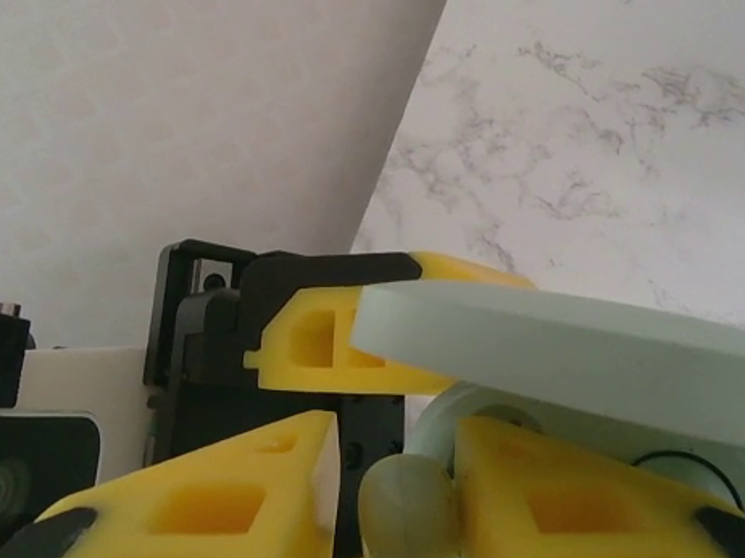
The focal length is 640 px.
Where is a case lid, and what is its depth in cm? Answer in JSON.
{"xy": [607, 363], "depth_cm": 5.8}
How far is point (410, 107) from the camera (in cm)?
68.8
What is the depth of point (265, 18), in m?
0.653
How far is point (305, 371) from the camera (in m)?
0.119
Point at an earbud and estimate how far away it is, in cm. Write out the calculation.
Position in the image: (407, 516)
Edges: (360, 517), (458, 517)
Size in the image = 458 − 360 = 98 px
Actual size ≈ 1.3 cm
Distance = focal length × actual size ÷ size in the image = 640 × 1.3 ÷ 98 = 8.5 cm
